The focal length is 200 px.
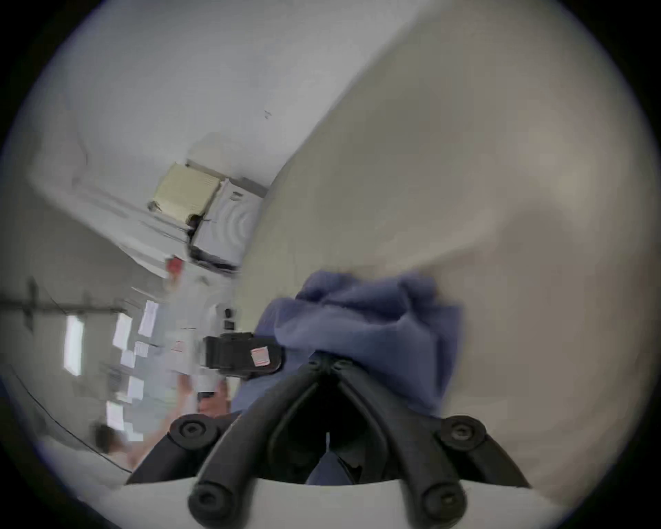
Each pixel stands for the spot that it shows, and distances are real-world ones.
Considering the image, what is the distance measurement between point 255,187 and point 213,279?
2.833 feet

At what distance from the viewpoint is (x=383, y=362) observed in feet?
0.308

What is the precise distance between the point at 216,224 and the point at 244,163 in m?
0.525

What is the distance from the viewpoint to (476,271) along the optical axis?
11.1 cm

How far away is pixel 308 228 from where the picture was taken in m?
0.384

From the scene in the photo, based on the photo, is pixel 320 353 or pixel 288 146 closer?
pixel 320 353

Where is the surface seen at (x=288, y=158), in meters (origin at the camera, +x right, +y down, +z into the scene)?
(-0.283, -0.709, 1.168)

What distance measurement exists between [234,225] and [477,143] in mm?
1352

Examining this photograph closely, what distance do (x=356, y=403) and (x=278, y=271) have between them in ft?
1.317

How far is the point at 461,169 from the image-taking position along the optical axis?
140 mm

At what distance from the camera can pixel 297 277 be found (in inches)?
13.13

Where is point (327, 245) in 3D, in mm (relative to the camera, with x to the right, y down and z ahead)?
(-4, -29, 290)

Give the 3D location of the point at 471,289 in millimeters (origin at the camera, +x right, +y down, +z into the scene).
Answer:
(96, 17, 110)

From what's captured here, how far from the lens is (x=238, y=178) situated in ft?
4.213

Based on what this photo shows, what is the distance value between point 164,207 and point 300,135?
3.745 feet

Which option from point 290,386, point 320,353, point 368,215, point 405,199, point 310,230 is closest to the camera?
point 290,386

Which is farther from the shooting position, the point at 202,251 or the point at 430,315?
the point at 202,251

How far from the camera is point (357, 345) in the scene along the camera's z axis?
0.100 meters

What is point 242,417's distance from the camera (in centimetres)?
4.9

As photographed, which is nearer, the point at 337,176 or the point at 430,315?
the point at 430,315

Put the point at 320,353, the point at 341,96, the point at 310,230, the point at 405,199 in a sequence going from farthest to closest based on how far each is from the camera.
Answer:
the point at 341,96, the point at 310,230, the point at 405,199, the point at 320,353

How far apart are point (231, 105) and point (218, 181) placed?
0.617 metres

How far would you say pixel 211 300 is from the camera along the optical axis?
104.5 cm
